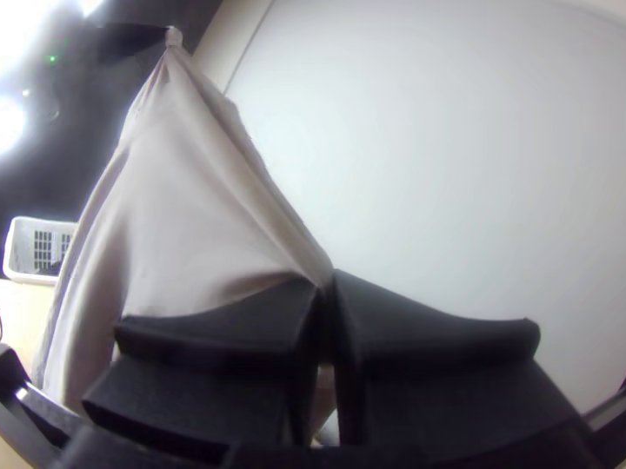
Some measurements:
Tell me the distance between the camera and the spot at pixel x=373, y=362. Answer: About 4.0 centimeters from the camera.
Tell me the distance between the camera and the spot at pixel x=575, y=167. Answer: About 39.1 centimeters from the camera.
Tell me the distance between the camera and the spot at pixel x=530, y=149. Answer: About 44.7 centimeters from the camera.
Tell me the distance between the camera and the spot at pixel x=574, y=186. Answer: About 39.4 centimeters from the camera.
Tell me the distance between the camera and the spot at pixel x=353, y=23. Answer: About 70.8 centimeters from the camera.
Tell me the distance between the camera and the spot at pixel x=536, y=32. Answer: About 40.2 centimeters from the camera.
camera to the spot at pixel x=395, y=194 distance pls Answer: The camera is 62.7 centimeters from the spot at pixel x=395, y=194.
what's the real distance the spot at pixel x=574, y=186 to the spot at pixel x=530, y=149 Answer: That's roughly 11.6 centimeters.
